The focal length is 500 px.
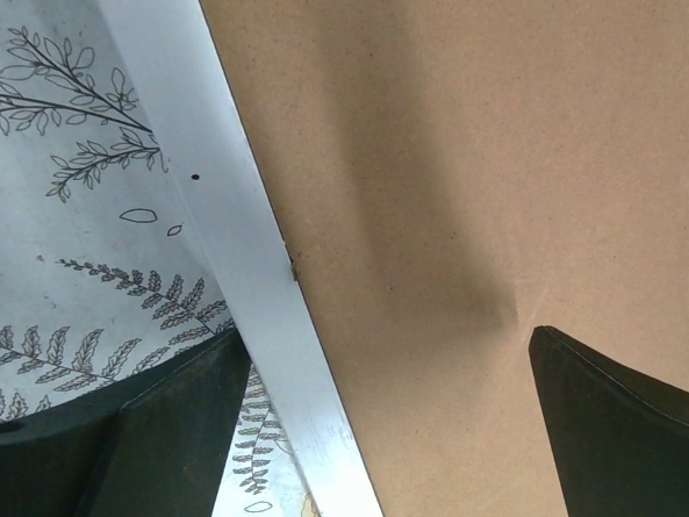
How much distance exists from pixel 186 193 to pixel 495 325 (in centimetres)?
10.1

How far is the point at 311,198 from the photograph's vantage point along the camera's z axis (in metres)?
0.134

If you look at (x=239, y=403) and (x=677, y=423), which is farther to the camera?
(x=239, y=403)

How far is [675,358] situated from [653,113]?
0.100 m

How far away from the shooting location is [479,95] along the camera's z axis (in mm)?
135

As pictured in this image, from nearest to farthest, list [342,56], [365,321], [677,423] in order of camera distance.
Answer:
1. [677,423]
2. [342,56]
3. [365,321]

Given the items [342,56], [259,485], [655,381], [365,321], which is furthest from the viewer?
[259,485]

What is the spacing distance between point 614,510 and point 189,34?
0.132 m

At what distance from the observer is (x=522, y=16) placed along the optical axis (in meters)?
0.131

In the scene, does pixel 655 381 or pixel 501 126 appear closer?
pixel 655 381

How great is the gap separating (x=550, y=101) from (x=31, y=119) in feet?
0.437

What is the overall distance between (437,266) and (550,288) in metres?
0.043

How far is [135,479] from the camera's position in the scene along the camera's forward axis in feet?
0.288

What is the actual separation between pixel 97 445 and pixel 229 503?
11.2 centimetres

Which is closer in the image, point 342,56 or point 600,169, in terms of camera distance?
point 342,56

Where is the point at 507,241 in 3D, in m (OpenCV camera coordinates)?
(0.050, -0.005, 0.150)

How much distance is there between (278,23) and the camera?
0.122 metres

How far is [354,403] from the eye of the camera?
6.25 inches

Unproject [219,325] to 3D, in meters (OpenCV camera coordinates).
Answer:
(-0.037, 0.020, 0.152)

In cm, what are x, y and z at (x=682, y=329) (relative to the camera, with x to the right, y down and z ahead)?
(13.2, 2.8, 18.0)

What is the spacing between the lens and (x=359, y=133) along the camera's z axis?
0.132m

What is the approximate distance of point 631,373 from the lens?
0.096 meters

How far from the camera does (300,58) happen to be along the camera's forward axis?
12.5 cm
